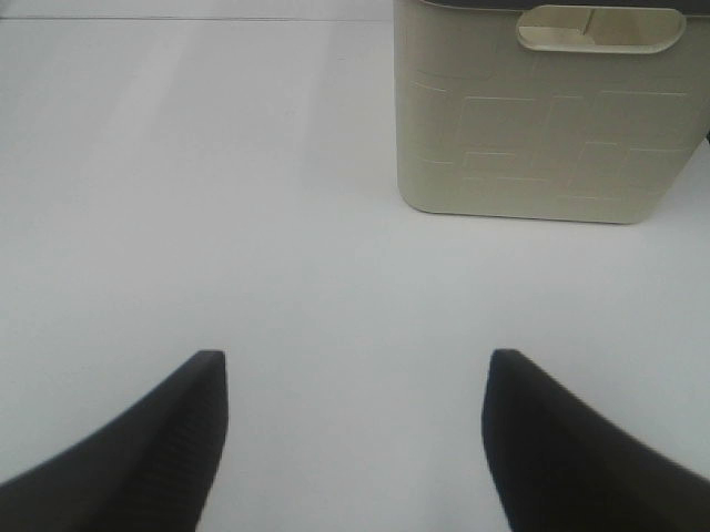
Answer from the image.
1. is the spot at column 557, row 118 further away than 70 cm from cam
No.
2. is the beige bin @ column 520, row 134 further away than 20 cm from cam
Yes.
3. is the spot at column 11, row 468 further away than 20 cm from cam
Yes.
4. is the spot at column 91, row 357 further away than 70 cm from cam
No.
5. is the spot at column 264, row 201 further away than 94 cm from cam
No.
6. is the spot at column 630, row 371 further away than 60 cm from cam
No.
